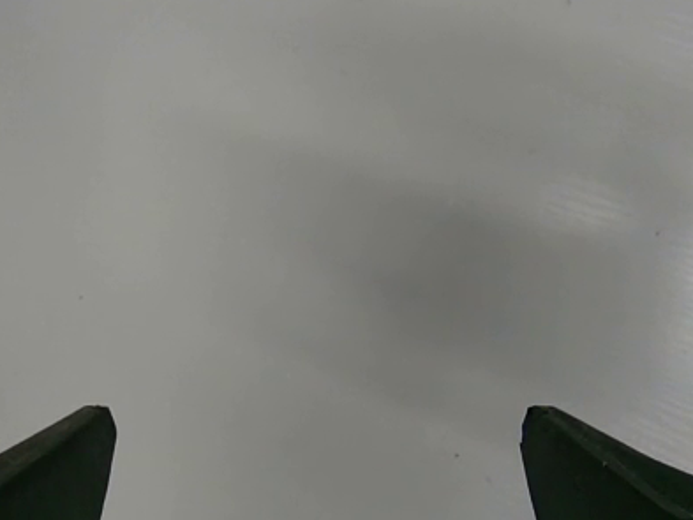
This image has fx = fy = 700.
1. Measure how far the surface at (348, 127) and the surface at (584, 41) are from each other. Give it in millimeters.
108mm
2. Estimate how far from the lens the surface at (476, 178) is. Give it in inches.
12.2in
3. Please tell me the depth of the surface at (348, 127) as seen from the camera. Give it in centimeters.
33.2cm
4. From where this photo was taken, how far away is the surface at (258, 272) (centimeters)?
35.5cm
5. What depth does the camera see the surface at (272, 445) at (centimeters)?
35.9cm
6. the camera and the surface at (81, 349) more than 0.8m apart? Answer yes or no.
No
